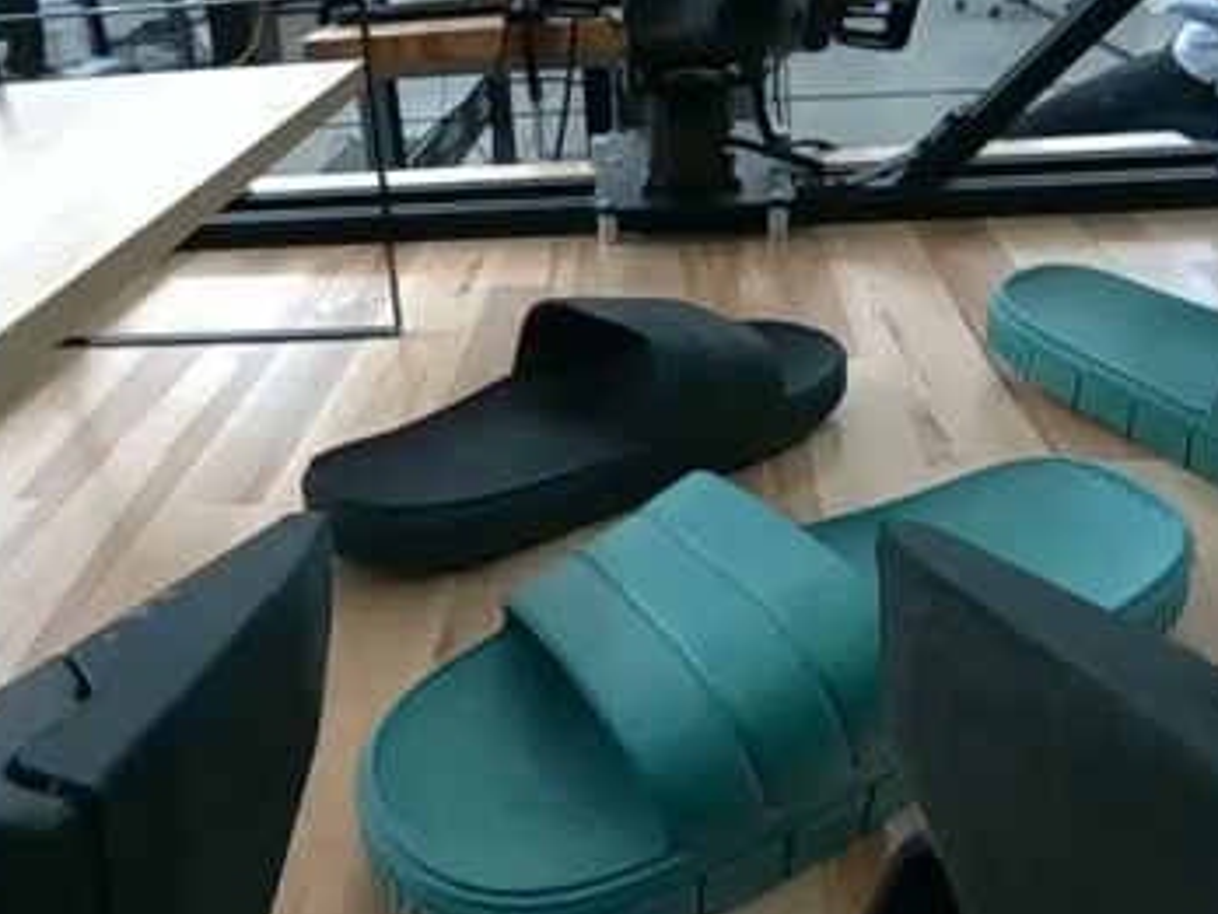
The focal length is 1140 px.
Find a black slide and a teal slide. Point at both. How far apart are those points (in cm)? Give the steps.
Black slide: pixel (656, 390), depth ~ 44.1 cm
Teal slide: pixel (638, 754), depth ~ 26.4 cm
Offset across the image ~ 8.7 cm
Depth offset = 44.1 - 26.4 = 17.7 cm
Straight-line distance = sqrt(offset across the image**2 + depth offset**2) = sqrt(8.7**2 + 17.7**2) = 19.7 cm
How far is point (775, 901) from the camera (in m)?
0.280
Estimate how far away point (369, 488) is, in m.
0.413
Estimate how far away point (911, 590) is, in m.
0.097
